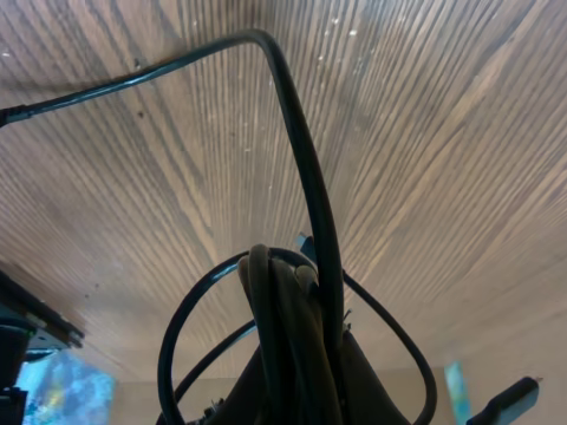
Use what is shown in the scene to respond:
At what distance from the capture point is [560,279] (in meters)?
0.46

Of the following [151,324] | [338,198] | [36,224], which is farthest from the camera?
[151,324]

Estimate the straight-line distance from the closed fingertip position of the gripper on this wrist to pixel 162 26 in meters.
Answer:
0.15

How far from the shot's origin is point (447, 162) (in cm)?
25.8

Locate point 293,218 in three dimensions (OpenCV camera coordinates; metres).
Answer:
(0.009, 0.005, 0.317)

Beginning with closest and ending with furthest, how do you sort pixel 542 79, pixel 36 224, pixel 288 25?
pixel 288 25, pixel 542 79, pixel 36 224

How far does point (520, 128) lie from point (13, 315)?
18.73 inches

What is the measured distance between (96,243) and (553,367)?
70.9 cm

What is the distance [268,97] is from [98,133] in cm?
10.3

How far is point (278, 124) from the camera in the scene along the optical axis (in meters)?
0.23

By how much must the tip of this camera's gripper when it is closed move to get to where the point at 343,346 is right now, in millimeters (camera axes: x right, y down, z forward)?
(6, -6, -15)

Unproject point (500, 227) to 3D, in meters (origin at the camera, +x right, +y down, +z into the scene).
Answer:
(0.200, 0.014, 0.339)

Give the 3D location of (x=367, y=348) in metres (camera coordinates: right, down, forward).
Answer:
(0.165, 0.265, 0.733)

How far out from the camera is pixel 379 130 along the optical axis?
0.759 feet

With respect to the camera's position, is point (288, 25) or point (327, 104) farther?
point (327, 104)

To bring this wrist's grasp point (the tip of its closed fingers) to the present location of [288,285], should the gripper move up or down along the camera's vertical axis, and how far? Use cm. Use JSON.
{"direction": "up", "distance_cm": 1.8}

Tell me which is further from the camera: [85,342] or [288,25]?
[85,342]

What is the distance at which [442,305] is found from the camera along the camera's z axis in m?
0.52

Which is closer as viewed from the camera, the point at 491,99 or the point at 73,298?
the point at 491,99

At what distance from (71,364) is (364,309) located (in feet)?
2.48

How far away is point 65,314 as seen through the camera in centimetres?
49.0

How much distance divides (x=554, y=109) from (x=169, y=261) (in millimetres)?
333

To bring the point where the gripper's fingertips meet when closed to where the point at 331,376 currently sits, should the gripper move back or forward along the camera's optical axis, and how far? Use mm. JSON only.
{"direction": "back", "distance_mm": 26}

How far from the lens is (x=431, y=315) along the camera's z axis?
0.56 m

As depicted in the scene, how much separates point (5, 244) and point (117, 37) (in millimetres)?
250

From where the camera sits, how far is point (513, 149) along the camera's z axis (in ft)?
0.81

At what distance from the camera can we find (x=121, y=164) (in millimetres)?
255
